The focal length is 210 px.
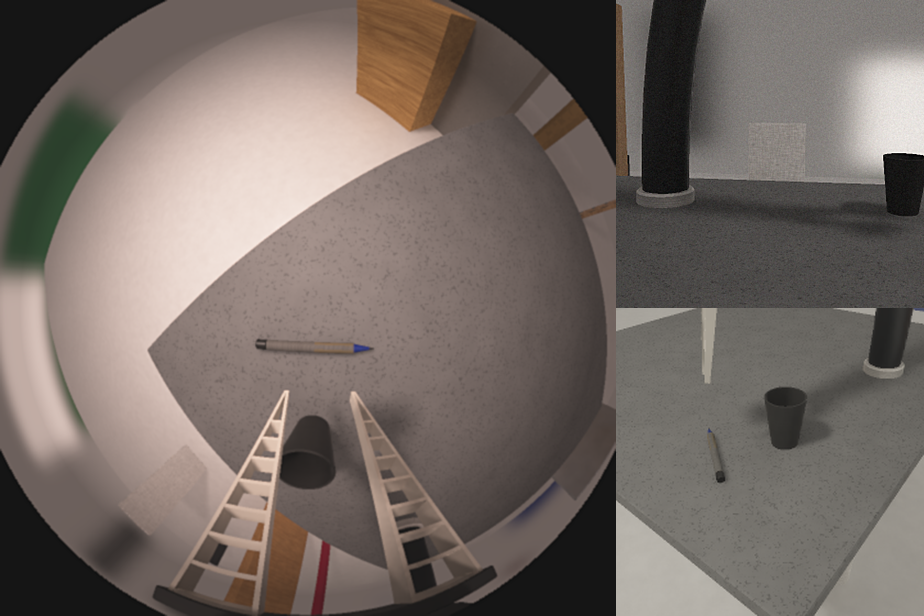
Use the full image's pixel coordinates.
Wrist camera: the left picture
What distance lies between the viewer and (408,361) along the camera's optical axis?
23.2 centimetres

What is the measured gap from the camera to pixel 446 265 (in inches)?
8.69

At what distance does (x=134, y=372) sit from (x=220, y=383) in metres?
1.856

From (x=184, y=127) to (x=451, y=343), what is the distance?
244.8 cm

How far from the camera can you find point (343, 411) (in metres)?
0.246

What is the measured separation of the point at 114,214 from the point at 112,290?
84.1cm

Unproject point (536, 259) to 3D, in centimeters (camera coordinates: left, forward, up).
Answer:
(-38.1, 19.1, 8.1)

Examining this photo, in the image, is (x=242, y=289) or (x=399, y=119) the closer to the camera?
(x=242, y=289)

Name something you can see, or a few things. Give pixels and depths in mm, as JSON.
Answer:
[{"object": "cup", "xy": [306, 463], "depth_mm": 208}, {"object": "marker", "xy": [309, 347], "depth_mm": 235}]

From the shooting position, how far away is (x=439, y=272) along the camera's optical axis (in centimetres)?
22.2

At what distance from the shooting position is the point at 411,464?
235 millimetres

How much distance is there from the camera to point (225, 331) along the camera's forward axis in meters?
0.262

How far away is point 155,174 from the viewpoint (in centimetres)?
127.0

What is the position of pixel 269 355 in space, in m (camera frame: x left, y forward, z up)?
(0.047, 0.255, -0.060)

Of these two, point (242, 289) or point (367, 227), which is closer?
point (367, 227)

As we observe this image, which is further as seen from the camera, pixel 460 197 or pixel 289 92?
pixel 289 92

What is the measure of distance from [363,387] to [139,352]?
73.63 inches

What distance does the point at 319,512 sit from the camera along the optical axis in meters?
0.259
